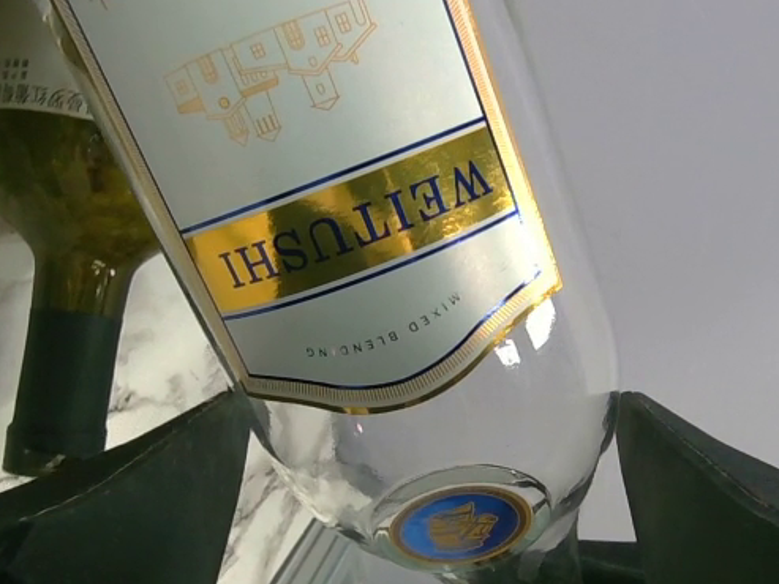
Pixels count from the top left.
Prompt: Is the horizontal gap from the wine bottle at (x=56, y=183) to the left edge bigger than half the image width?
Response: no

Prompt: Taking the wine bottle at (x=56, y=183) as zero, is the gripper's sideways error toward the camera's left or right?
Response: right

